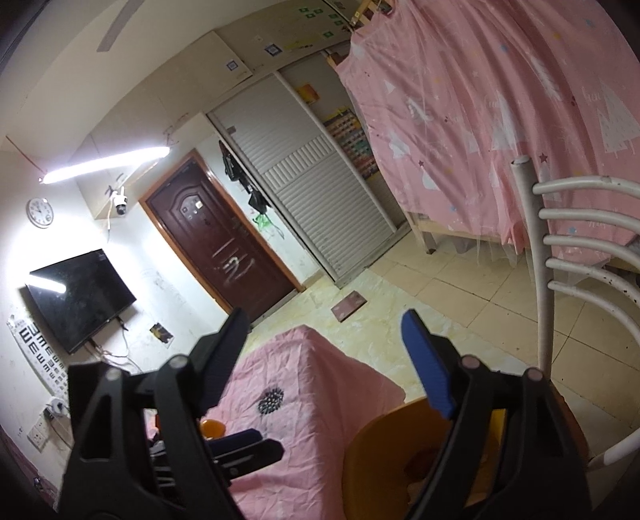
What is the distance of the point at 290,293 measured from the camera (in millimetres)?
2839

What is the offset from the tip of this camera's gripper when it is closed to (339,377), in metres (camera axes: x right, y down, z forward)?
(0.023, 0.164, 0.230)

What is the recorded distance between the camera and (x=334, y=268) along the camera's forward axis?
87.62 inches

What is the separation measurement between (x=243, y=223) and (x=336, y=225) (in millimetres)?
1052

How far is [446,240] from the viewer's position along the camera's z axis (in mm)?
1725

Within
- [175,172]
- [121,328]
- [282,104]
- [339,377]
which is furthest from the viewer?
[175,172]

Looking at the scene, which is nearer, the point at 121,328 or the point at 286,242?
the point at 121,328

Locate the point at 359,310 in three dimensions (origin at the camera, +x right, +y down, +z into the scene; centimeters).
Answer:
(25.8, 43.1, 178.6)

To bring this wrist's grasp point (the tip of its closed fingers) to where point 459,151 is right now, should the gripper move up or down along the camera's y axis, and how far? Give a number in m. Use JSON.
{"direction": "up", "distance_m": 0.516}

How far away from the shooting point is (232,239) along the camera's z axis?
266.8cm

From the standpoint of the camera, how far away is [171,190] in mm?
2394

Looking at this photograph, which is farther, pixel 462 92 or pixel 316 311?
pixel 316 311

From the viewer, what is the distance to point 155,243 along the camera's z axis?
2.34 m

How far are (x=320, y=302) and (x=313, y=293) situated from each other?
29.1 cm

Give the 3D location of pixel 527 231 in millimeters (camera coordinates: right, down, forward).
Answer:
(810, -84, 735)

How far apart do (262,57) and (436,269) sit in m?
2.36

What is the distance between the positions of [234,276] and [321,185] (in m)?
1.46

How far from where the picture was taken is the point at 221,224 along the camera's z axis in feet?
8.60

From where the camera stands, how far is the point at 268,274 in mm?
2777

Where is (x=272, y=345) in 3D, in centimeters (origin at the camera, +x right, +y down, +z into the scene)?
(-9.4, 17.1, 42.2)

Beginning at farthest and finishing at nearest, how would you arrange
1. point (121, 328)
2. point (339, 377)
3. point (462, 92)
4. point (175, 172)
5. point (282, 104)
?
point (175, 172), point (282, 104), point (121, 328), point (462, 92), point (339, 377)

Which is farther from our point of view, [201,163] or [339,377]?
[201,163]

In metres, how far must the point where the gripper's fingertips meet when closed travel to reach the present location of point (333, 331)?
1.72

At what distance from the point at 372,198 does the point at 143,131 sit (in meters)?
2.19

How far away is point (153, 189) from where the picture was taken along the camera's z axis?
2.26 metres

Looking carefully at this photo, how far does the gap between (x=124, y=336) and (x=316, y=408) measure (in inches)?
71.03

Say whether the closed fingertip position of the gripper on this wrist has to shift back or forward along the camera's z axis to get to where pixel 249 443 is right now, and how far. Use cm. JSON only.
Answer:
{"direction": "forward", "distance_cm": 3.4}
